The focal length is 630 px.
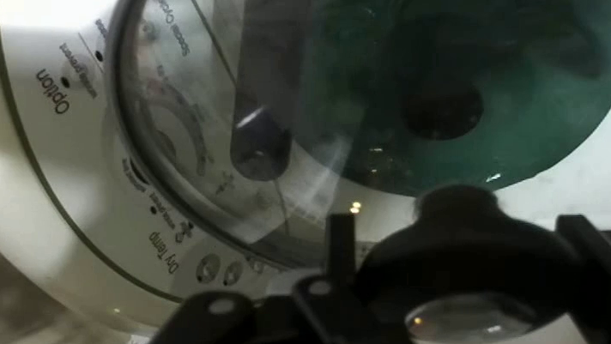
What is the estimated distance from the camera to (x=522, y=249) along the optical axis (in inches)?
5.52

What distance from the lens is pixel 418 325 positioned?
155 millimetres

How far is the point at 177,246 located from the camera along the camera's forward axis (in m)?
0.418

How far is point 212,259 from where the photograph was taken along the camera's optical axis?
0.444 m

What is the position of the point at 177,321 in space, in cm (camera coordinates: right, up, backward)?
(-2.3, -2.7, -11.3)

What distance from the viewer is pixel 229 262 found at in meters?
0.458

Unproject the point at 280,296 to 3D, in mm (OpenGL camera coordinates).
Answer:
(-5, -26, -130)

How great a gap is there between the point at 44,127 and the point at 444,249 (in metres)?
0.255

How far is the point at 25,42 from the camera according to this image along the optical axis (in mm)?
312

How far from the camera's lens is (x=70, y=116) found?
0.340m

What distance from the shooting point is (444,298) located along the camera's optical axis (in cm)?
14.6

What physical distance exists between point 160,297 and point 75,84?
0.496 ft

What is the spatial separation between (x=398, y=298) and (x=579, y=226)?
0.158ft

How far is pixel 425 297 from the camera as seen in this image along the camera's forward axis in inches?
5.78

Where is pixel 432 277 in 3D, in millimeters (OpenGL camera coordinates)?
(29, -24, -144)
